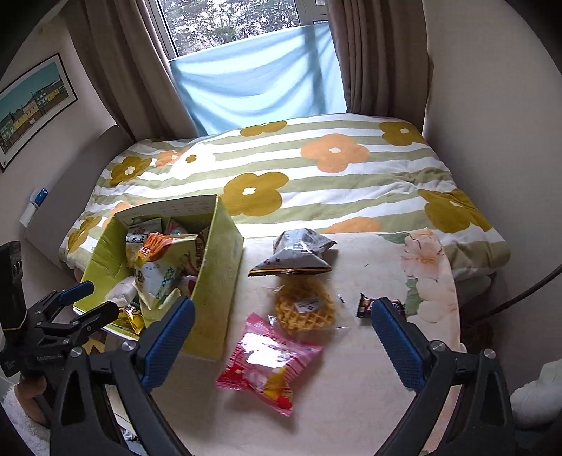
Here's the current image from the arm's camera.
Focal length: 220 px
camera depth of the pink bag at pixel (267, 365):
240mm
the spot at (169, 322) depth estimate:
86mm
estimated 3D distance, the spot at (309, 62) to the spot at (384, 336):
1466mm
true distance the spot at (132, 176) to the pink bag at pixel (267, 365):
1300mm
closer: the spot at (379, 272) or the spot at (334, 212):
the spot at (379, 272)
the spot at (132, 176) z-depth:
1032mm
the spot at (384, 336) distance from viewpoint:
94mm
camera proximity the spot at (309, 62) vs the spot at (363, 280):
the spot at (363, 280)
